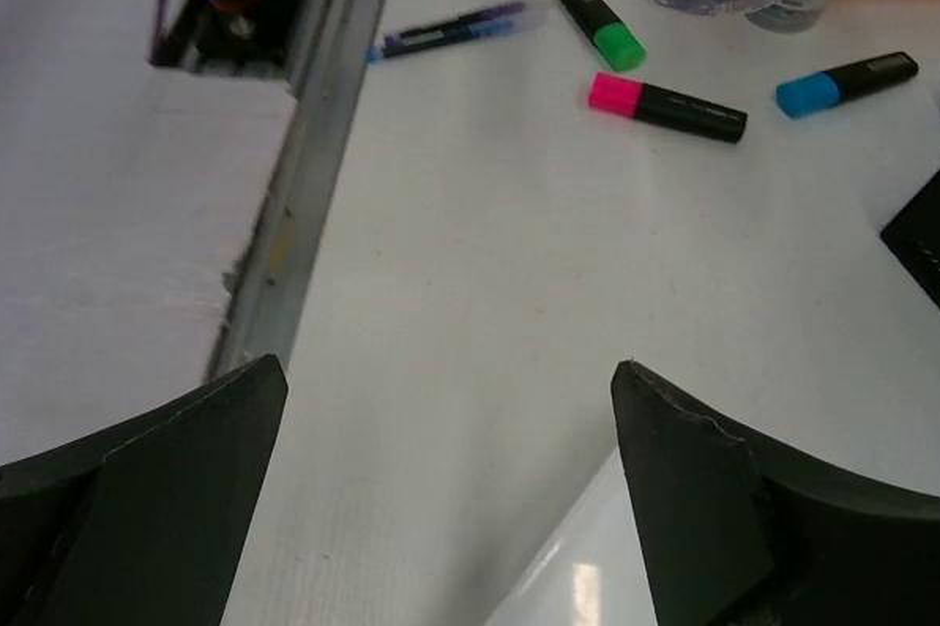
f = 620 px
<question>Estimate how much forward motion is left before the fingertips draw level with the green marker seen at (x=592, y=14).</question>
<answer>0.365m</answer>
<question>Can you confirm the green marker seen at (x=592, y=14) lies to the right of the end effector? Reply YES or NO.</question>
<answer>YES</answer>
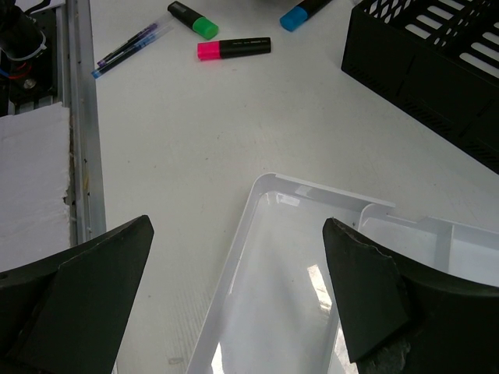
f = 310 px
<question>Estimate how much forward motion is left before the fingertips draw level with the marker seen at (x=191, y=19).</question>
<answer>0.411m</answer>
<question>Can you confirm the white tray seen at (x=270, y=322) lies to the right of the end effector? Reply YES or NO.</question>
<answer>YES</answer>
